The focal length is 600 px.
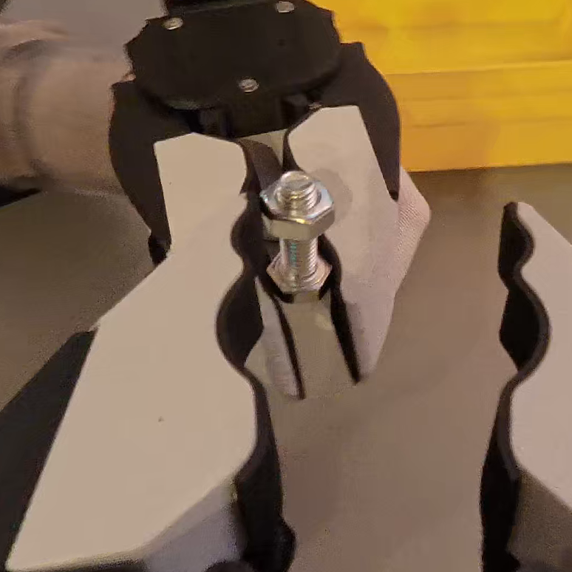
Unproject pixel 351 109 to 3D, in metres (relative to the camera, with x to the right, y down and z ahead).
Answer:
(0.024, -0.059, 0.196)

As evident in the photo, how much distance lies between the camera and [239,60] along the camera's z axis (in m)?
0.21

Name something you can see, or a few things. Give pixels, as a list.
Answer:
- yellow bin (509, 60)

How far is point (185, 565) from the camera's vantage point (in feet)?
0.23

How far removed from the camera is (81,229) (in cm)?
44.8

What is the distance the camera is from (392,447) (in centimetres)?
32.9

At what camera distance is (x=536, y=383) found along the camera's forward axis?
79mm

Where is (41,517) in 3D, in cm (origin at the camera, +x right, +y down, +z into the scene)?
(-2.5, 2.5, 7.2)

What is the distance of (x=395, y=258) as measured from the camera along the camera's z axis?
0.17 m

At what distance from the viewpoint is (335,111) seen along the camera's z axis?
196 mm

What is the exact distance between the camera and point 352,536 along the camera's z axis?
1.011ft
